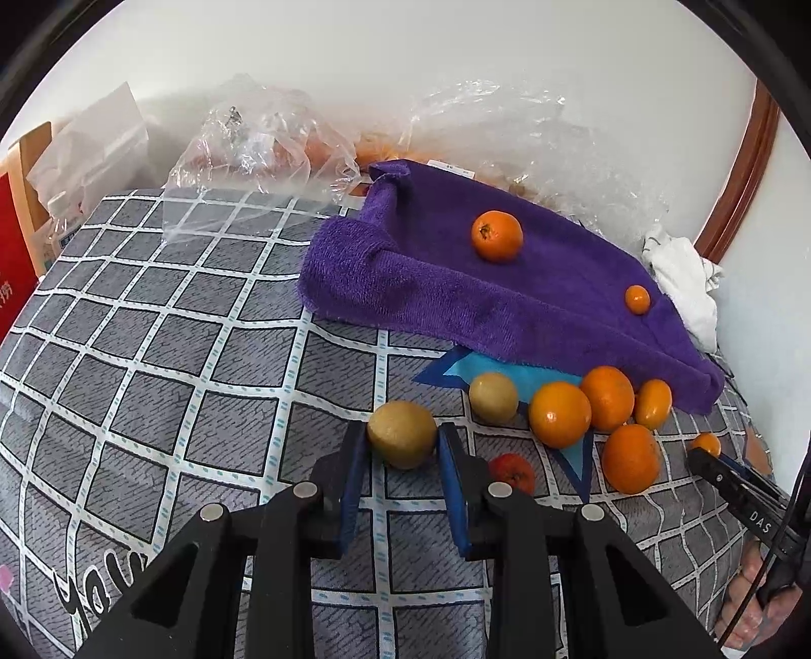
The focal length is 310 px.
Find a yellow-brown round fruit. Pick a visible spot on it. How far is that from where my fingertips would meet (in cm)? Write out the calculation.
Where the fingertips would meet: at (400, 433), depth ≈ 13.1 cm
Yellow-brown round fruit: at (401, 429), depth ≈ 10.7 cm
Ahead = object depth − fingertip depth = 10.7 − 13.1 = -2.4 cm
Right of the fingertips ≈ 0.0 cm
Down from the fingertips ≈ -0.8 cm
Distance = √(ahead² + right² + down²) = √((-2.4)² + 0.0² + (-0.8)²) = 2.5 cm
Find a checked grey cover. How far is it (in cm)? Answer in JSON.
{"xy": [167, 380], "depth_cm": 11.3}
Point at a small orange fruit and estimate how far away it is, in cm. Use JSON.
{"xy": [558, 406], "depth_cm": 13.3}
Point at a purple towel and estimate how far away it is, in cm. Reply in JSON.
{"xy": [404, 266], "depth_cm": 14.6}
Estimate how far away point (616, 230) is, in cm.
38.1
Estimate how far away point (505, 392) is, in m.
0.137
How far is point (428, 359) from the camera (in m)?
0.160
